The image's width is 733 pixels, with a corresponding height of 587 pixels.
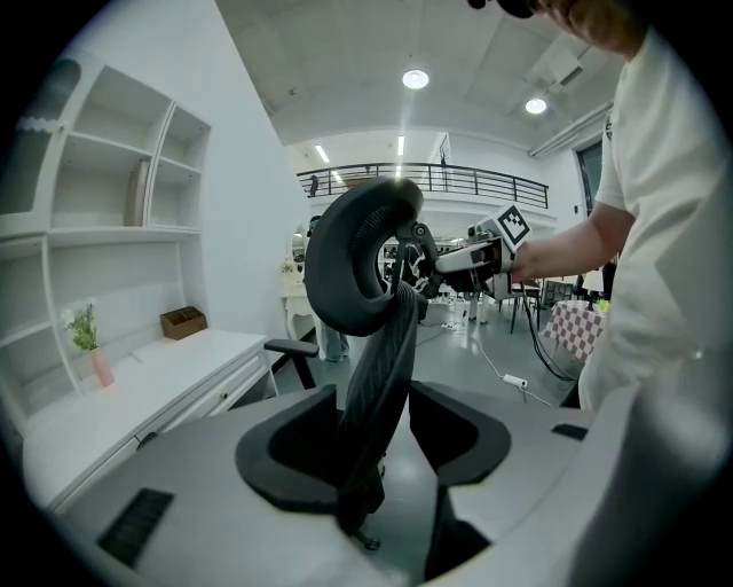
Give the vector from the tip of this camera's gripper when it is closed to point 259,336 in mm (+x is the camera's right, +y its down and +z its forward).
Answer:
(-506, 133, 594)

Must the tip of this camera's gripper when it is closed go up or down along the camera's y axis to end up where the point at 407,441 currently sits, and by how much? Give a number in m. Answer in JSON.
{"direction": "down", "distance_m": 0.880}

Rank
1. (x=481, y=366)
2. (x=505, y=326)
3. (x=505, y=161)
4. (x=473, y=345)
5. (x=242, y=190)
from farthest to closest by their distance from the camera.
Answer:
(x=505, y=161) > (x=505, y=326) > (x=473, y=345) > (x=481, y=366) > (x=242, y=190)

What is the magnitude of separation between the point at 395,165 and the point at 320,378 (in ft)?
17.033

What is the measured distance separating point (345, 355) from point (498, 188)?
5.654 m

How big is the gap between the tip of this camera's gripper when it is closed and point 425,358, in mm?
2029

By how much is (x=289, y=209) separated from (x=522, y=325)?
13.861 ft

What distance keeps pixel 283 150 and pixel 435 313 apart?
3831 millimetres

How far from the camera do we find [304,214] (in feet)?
7.694

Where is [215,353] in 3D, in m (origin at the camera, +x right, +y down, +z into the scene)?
(-0.593, 0.226, 0.525)

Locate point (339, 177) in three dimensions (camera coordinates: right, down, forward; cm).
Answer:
(-85.0, -349.6, 447.2)

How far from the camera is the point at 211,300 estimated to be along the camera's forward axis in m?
0.874

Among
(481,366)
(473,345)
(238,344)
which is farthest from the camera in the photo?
(473,345)

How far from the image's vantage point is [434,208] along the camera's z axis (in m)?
4.042

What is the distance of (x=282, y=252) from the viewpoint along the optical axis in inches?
71.50

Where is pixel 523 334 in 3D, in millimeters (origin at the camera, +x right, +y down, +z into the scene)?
(2515, 623, 2210)

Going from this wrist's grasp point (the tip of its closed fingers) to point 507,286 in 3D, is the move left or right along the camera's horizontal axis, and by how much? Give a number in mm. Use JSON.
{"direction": "right", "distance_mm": 243}

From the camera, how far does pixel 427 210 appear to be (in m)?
4.074

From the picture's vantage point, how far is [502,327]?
2.591 metres

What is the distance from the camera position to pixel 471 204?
152.26 inches

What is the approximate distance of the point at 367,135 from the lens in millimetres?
4739

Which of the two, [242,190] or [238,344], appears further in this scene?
[242,190]

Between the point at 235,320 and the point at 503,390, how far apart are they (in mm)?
2321

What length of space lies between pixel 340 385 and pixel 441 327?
2036 mm

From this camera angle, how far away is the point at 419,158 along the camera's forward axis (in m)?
5.827

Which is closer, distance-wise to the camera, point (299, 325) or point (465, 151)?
point (299, 325)

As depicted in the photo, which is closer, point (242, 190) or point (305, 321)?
point (242, 190)
